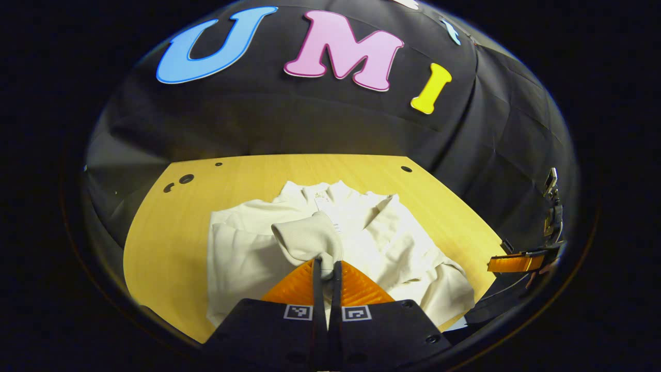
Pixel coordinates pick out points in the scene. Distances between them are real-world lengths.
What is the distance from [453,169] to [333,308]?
88.5 cm

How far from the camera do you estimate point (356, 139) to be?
1.994 feet

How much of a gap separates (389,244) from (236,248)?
0.28 m

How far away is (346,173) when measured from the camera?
550mm

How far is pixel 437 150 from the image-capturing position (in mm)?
691

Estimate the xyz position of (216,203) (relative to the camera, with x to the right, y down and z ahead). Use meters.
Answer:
(-0.282, 0.039, 0.340)

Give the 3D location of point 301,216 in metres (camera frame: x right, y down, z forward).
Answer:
(-0.062, 0.066, 0.354)

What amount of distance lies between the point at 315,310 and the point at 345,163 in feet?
1.92

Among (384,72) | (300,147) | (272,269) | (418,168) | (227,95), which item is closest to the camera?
(272,269)

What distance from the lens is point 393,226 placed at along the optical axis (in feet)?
1.02

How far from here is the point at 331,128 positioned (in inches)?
20.94

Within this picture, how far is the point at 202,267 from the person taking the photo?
19.8 cm

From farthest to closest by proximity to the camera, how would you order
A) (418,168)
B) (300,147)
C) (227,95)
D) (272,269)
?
(418,168) > (300,147) > (227,95) > (272,269)

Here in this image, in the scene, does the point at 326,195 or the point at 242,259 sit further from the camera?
the point at 326,195

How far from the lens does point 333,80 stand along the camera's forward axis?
377 mm

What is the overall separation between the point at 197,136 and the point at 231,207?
0.31 metres

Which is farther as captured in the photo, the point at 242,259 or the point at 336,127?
the point at 336,127

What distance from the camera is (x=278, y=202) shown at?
35.9 centimetres

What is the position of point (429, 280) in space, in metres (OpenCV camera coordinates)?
(0.187, 0.193, 0.223)

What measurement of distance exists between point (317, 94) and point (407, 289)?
564 millimetres

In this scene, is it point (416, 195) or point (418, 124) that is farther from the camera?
point (418, 124)

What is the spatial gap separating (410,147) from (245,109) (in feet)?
2.33

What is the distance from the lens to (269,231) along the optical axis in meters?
0.30
